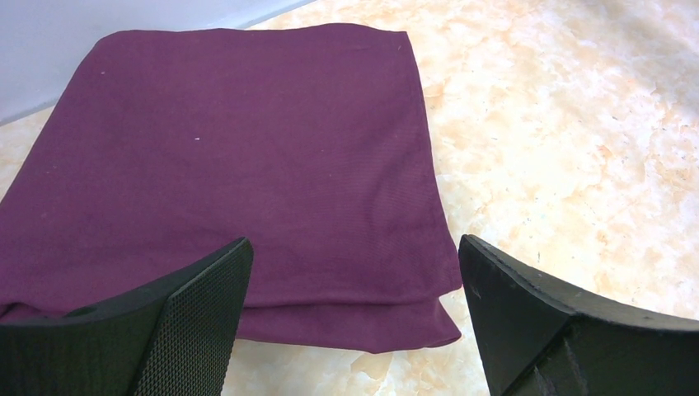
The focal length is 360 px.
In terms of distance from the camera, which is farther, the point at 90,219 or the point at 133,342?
the point at 90,219

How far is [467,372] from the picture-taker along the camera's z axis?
0.302 m

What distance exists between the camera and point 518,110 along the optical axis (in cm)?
43.7

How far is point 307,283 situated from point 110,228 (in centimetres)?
17.2

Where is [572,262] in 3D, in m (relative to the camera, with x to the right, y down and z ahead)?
(0.213, 0.063, 0.346)

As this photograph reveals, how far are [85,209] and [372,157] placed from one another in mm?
246

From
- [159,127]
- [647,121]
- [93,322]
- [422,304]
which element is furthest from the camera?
[647,121]

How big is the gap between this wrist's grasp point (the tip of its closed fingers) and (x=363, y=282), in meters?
0.118

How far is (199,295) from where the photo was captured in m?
0.098

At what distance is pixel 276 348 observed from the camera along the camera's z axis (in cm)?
31.1

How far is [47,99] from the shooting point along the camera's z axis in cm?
46.1

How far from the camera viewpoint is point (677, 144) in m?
0.413

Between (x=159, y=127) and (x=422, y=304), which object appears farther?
(x=159, y=127)

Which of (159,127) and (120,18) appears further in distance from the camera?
(120,18)

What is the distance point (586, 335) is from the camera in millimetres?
67

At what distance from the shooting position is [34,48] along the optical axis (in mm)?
418

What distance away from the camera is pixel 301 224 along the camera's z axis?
0.299 m

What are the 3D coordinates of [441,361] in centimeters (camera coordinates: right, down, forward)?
(7.4, 14.1, 30.5)

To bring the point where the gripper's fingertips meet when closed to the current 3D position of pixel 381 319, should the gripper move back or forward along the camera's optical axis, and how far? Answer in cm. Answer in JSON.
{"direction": "forward", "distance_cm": 10.1}

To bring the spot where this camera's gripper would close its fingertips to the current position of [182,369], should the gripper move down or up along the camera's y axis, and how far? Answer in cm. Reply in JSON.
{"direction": "down", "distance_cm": 2.4}

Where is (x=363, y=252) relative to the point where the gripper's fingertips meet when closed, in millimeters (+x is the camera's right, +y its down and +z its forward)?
(7, 23, 128)

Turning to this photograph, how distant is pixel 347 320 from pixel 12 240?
0.265 m

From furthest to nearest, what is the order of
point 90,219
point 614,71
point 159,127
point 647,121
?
point 614,71 → point 647,121 → point 159,127 → point 90,219

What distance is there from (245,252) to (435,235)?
0.171 metres

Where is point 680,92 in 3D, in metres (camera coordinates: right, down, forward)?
(0.415, -0.134, 0.450)

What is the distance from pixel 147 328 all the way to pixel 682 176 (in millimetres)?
520

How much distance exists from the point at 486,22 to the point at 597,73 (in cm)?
16.4
